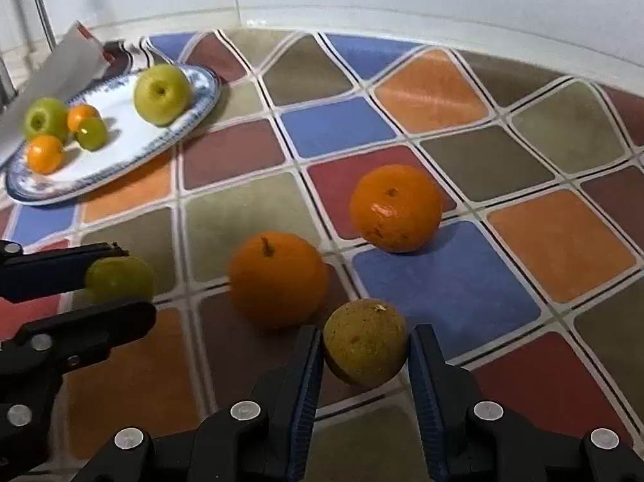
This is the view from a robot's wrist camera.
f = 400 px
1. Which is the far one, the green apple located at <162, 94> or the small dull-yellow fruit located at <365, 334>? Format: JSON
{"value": "green apple"}
